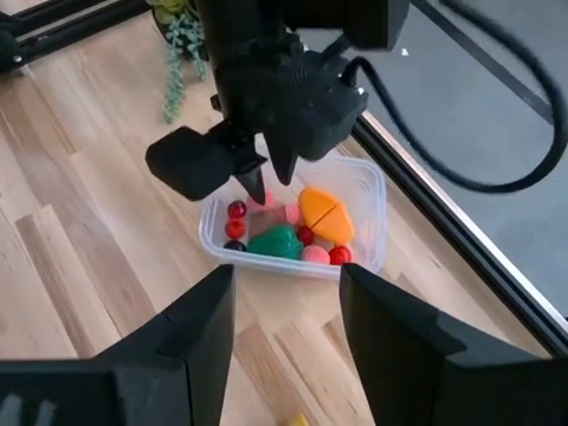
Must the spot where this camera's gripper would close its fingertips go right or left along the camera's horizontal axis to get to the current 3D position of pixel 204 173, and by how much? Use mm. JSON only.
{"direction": "left", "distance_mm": 58}

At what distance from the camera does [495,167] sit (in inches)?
62.60

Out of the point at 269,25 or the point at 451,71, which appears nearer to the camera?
the point at 269,25

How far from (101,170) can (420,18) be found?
1.913m

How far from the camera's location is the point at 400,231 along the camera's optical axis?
465mm

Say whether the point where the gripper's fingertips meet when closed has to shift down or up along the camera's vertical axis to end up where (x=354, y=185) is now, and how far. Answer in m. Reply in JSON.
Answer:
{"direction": "up", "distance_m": 0.049}

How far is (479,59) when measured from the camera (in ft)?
5.995

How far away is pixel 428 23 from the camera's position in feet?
6.214

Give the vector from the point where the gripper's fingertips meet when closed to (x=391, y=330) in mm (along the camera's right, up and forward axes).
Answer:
(18, -4, -33)

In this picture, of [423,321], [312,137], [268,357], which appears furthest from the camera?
[268,357]

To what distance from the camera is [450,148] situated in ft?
5.266

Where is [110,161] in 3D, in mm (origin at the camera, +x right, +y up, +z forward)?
(-217, 64, 465)

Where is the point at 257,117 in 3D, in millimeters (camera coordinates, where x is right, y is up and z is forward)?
(-19, 68, 274)

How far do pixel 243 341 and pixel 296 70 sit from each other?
27.2 centimetres

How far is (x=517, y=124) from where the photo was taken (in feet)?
5.551

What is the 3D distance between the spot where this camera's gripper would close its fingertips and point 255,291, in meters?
0.317

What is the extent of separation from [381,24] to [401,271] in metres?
0.299

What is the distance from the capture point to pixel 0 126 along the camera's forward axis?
470 millimetres

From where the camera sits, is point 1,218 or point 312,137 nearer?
point 312,137

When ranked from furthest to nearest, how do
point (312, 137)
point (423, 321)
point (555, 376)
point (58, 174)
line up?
point (58, 174)
point (312, 137)
point (423, 321)
point (555, 376)

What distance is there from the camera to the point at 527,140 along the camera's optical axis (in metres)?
1.662

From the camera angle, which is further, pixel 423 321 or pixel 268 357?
pixel 268 357

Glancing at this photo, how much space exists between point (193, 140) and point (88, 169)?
26.2cm

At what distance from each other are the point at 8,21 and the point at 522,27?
2.218m

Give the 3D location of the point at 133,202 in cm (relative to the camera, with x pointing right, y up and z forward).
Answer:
(-18.0, 1.2, 44.6)

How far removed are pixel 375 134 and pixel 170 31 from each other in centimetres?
29.3

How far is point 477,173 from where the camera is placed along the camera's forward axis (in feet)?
5.154
